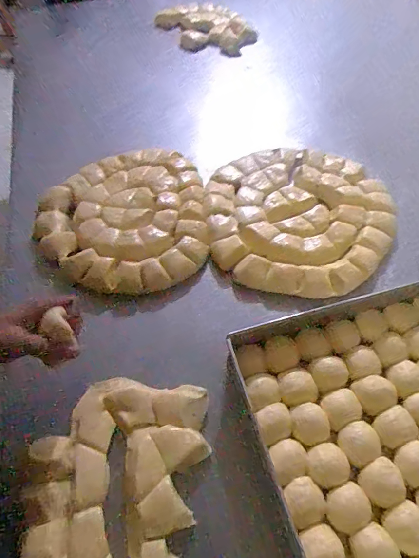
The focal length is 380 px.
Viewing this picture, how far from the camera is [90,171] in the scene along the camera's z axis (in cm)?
66.7

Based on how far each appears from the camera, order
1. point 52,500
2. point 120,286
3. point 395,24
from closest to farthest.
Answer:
point 52,500 → point 120,286 → point 395,24

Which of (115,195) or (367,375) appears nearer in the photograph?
(367,375)

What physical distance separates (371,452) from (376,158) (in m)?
1.185

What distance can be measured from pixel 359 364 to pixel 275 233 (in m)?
0.228

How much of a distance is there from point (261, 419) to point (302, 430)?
0.047m

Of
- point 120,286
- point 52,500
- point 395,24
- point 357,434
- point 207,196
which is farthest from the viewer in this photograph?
point 395,24

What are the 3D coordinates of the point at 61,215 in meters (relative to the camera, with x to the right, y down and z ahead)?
(-0.240, -0.103, 0.620)

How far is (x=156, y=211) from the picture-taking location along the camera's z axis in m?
0.606

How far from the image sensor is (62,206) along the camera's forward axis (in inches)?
24.89

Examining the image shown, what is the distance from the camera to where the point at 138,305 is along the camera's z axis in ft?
1.771

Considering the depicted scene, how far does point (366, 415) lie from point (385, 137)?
1.144 meters

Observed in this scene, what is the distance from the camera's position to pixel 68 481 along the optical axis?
40.2cm

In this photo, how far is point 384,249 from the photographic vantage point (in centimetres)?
57.8

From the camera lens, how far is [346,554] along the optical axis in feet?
1.202

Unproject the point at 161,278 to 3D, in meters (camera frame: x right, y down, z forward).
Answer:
(-0.071, 0.000, 0.556)

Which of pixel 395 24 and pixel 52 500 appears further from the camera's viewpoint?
pixel 395 24

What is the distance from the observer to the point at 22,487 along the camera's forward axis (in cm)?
38.6

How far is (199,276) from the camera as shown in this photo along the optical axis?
56.4cm

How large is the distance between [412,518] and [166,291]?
387 millimetres

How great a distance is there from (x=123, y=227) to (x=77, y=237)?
7.1 cm

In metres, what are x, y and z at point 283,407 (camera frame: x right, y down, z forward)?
(0.086, 0.148, 0.439)

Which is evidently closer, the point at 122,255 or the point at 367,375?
the point at 367,375
